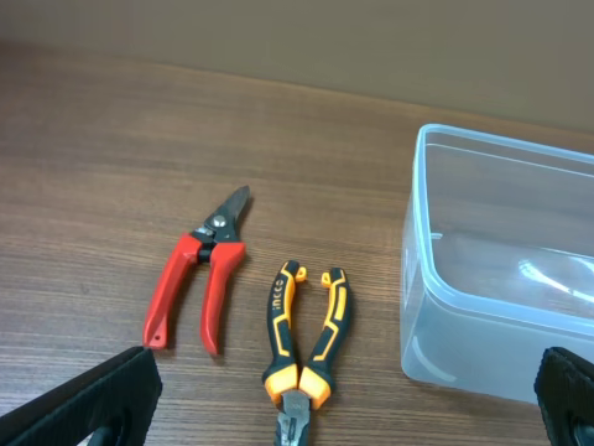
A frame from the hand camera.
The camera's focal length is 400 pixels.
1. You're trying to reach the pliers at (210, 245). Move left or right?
Left
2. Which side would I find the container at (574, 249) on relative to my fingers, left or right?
Right
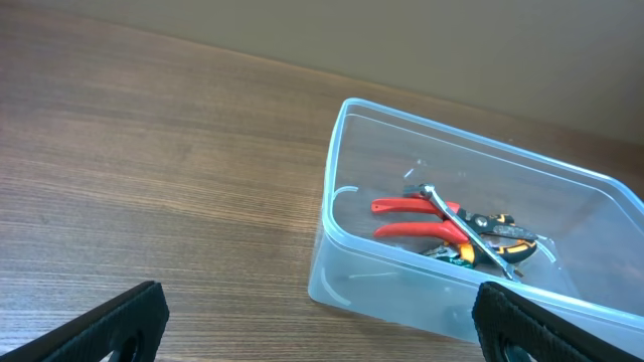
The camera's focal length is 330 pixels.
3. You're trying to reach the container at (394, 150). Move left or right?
Right
